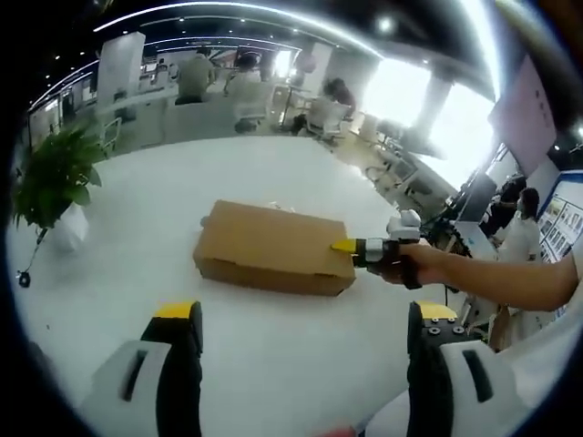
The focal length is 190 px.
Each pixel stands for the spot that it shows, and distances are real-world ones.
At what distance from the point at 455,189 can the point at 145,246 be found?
2274 millimetres

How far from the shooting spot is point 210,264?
0.316 m

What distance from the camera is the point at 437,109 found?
2963mm

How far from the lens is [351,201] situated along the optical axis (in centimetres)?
69.8

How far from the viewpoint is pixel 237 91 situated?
1918 mm

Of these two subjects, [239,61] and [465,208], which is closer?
[465,208]

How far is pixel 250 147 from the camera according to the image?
0.843m

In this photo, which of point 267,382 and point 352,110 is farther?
point 352,110

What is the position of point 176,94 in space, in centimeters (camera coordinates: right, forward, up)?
(-174.7, 183.5, 177.8)

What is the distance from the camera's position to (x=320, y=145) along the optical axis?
1.074 metres

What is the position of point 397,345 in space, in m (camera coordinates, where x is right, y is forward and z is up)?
(0.218, 0.329, -0.281)

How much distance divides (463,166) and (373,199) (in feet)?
12.532

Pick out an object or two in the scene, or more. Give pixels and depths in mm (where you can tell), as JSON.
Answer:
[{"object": "potted green plant", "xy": [55, 182]}, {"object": "white table", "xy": [273, 365], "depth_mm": 267}, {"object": "closed brown cardboard shoe box", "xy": [271, 256], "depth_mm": 335}]

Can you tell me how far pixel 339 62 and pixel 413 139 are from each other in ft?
10.288

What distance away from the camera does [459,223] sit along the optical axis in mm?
583

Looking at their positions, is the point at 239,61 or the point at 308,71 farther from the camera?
the point at 308,71

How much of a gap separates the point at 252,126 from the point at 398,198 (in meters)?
2.325

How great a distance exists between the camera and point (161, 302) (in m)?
0.285
